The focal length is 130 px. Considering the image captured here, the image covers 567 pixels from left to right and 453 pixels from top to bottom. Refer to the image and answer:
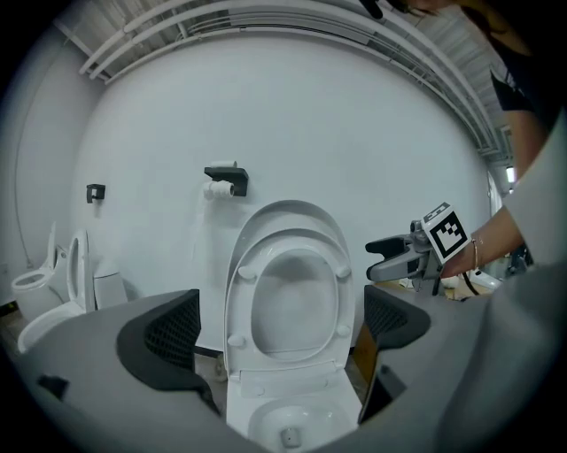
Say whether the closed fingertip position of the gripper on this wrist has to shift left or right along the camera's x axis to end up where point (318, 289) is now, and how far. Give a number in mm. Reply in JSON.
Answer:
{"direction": "right", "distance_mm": 104}

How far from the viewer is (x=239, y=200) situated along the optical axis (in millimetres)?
572

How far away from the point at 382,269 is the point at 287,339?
367 millimetres

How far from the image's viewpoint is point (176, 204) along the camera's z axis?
0.55m

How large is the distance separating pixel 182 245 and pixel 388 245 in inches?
31.08

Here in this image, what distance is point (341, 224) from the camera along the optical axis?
609 millimetres

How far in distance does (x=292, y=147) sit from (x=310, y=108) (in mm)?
281

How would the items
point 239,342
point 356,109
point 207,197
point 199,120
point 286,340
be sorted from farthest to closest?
point 356,109, point 199,120, point 207,197, point 286,340, point 239,342

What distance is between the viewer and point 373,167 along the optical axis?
0.61m

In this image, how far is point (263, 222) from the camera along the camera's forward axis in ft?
1.26

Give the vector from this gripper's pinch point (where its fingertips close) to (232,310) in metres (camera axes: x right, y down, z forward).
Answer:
(-0.126, 0.151, 0.167)

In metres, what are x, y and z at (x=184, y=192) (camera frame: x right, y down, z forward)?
(-0.466, -0.154, 0.550)

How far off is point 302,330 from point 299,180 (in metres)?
0.59

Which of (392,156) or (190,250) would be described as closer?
(190,250)

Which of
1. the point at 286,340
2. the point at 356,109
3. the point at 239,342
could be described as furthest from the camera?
the point at 356,109

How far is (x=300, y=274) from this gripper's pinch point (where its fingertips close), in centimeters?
29.0

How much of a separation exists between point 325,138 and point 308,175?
9.08 inches

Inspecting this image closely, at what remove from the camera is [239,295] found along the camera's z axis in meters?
0.28

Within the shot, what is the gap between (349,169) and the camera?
0.60 m

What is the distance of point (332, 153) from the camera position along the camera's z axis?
0.59 metres

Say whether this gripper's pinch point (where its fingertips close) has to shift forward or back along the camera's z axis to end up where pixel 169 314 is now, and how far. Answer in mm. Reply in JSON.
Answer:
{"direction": "back", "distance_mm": 56}

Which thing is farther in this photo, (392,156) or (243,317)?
(392,156)

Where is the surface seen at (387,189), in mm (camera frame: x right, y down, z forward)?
(592, -196, 626)

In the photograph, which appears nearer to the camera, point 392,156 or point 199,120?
point 199,120

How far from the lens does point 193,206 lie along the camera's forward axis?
556 millimetres

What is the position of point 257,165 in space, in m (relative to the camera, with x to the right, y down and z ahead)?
(-0.112, -0.271, 0.572)

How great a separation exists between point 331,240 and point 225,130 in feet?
2.25
